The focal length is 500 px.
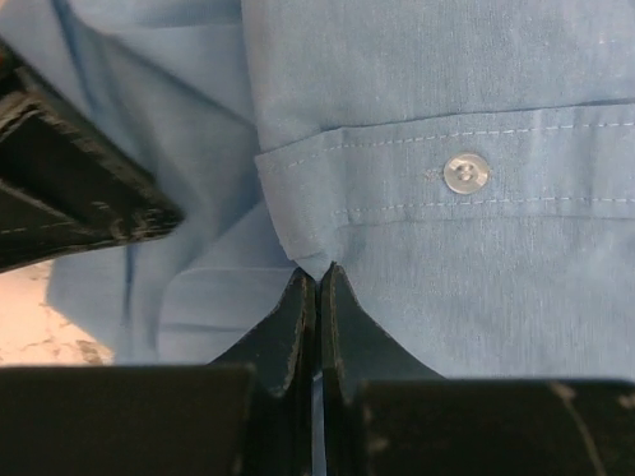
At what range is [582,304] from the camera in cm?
14.5

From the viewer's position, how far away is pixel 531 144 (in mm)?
137

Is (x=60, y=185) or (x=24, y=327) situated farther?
(x=24, y=327)

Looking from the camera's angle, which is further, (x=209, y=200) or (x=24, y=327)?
(x=24, y=327)

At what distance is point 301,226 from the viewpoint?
5.66 inches

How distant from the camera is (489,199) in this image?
140 millimetres

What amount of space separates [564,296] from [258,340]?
0.10 meters

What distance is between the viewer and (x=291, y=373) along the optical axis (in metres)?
0.07

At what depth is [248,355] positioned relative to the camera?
0.09 metres

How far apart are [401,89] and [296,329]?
0.08 metres

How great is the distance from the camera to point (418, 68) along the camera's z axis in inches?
5.31

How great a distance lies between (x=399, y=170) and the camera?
141 mm

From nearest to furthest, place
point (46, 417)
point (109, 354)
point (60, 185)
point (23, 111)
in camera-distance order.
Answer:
point (46, 417) < point (23, 111) < point (60, 185) < point (109, 354)

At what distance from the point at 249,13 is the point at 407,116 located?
2.11 inches

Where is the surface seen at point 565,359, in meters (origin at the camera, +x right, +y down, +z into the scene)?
(0.075, 0.037, 0.151)

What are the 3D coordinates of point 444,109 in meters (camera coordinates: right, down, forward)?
(0.035, -0.036, 0.137)

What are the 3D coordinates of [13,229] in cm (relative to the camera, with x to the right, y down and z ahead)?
(-9.0, -0.3, 14.8)

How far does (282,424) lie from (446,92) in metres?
0.11

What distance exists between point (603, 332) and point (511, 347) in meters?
0.03

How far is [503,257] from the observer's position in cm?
14.4

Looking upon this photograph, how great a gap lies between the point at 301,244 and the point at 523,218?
0.209ft

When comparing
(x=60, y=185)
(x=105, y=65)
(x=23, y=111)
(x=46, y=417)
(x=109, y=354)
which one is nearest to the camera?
(x=46, y=417)

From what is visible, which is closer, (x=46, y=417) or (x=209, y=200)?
(x=46, y=417)
